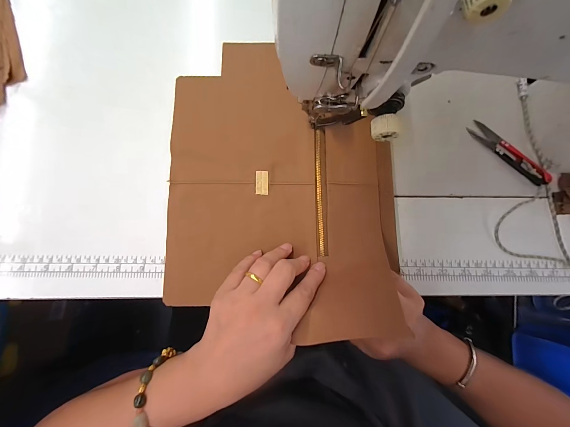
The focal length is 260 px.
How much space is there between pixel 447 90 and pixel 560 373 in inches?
19.95

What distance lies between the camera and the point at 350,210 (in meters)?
0.29

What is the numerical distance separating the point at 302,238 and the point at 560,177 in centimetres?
31.4

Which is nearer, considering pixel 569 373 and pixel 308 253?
pixel 308 253

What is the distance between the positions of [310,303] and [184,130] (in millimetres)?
238

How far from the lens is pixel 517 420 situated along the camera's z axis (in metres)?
0.27

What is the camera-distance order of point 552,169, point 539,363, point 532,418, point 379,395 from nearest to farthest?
point 532,418, point 552,169, point 379,395, point 539,363

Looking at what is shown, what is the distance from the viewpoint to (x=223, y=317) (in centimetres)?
22.5

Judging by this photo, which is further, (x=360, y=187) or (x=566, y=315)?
(x=566, y=315)

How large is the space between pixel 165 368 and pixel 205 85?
1.019 feet

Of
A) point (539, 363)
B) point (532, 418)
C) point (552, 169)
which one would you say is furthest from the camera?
point (539, 363)

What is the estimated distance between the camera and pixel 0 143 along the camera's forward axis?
1.007ft

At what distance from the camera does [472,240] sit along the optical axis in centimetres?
29.5

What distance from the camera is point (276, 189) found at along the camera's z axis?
0.29 metres

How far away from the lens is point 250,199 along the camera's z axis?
0.29m

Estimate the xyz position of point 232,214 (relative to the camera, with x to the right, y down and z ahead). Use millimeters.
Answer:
(-59, 1, 289)

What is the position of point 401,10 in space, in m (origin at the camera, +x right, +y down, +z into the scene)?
(0.055, -0.096, 0.121)

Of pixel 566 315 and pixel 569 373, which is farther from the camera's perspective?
pixel 566 315

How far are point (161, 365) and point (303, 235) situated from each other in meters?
0.19

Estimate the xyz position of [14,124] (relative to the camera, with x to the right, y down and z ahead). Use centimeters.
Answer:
(-32.8, -10.8, 31.1)

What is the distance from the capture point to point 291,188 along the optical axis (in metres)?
0.29

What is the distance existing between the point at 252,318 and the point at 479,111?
14.04 inches

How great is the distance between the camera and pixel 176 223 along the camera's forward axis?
0.935ft
